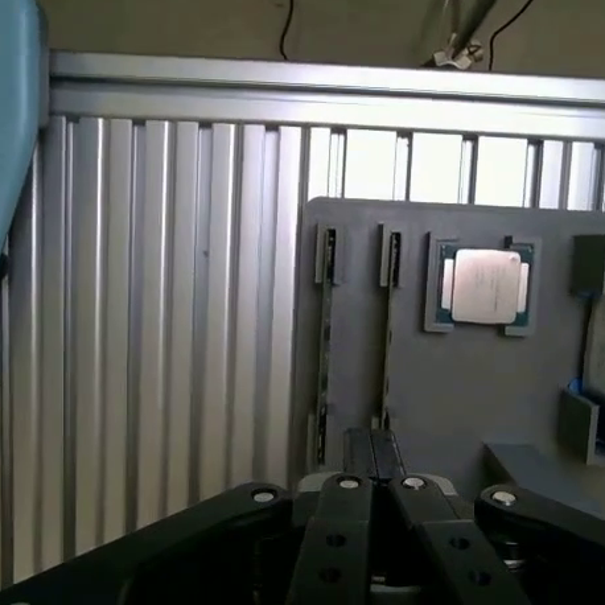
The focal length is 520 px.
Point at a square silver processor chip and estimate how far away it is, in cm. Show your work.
Position in the image: (489, 291)
Endpoints: (454, 284), (526, 289)
Size in pixels = sqrt((526 - 454)**2 + (289 - 284)**2) = 72 px
Real size ~ 4.3 cm
Distance from the camera = focal length * real size / size in pixels = 520 * 4.3 / 72 = 31.1 cm
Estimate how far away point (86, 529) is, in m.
0.33
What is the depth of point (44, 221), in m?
0.32
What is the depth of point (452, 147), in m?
0.31
